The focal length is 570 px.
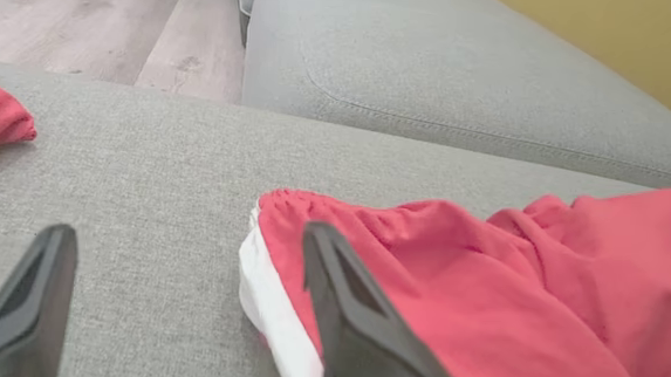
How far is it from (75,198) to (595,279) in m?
0.212

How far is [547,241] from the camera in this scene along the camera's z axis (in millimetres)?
230

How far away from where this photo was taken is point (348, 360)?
0.087m

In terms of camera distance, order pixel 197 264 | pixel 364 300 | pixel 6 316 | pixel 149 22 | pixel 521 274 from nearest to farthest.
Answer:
pixel 6 316 → pixel 364 300 → pixel 521 274 → pixel 197 264 → pixel 149 22

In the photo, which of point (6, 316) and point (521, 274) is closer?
point (6, 316)

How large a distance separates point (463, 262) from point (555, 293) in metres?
0.030

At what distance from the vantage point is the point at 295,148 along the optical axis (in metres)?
0.378

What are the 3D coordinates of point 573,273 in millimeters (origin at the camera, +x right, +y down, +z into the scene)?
(78, 29, 217)

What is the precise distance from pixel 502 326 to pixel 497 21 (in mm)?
969

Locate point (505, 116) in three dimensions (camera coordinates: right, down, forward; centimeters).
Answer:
(17.8, -7.8, 68.5)

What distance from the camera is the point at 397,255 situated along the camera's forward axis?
22.9 cm

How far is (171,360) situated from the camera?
196 millimetres

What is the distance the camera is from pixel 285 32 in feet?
2.889

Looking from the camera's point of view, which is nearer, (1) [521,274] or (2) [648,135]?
(1) [521,274]

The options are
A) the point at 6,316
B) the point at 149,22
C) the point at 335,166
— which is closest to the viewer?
the point at 6,316

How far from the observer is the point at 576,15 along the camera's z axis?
1.303 metres

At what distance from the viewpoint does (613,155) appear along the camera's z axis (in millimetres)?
702

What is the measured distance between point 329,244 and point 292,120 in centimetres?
34.7

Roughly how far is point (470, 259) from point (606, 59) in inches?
42.28

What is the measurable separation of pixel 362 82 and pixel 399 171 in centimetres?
29.7

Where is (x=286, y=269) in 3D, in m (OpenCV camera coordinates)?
(-0.018, 0.030, 0.210)

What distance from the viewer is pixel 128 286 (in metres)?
0.219
